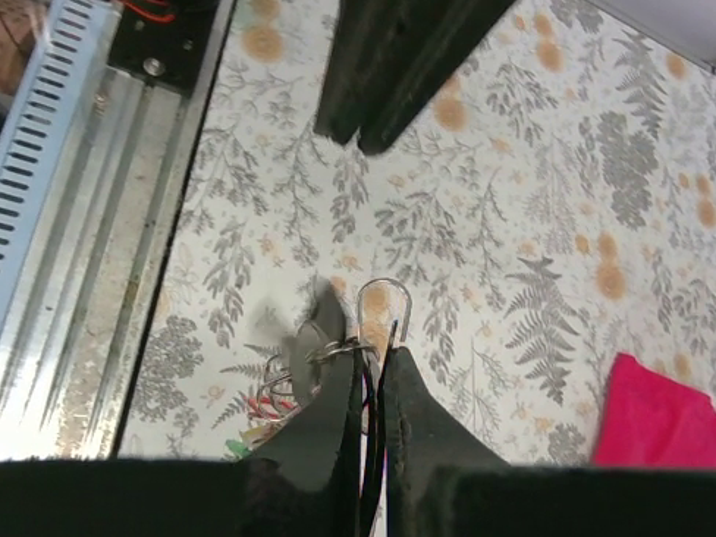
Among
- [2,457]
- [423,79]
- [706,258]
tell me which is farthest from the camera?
[706,258]

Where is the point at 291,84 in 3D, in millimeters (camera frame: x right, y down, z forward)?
(-61, -170, 538)

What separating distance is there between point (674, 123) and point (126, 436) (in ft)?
2.476

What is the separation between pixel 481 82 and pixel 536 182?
12.5cm

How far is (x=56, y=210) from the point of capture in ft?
1.427

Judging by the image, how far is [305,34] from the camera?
0.557 metres

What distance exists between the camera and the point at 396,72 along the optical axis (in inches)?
4.26

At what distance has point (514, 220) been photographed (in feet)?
1.995

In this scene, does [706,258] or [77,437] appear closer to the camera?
[77,437]

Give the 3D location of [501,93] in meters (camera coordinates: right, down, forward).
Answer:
(0.161, -0.196, 0.642)

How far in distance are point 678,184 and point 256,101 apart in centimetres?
55.5

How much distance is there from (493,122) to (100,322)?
44.0 centimetres

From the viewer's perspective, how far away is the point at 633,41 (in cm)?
76.1

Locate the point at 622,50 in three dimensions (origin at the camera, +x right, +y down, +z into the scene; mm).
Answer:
(350, -288, 749)

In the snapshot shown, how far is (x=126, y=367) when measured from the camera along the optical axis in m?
0.430

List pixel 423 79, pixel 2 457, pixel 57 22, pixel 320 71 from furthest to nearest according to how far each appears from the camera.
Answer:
pixel 320 71 → pixel 57 22 → pixel 2 457 → pixel 423 79

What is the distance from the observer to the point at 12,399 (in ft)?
1.300

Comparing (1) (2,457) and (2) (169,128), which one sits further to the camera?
(2) (169,128)

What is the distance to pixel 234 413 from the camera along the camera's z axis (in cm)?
45.1

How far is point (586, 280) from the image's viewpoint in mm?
632

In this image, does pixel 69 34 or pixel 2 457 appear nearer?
pixel 2 457

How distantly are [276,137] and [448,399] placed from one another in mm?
286
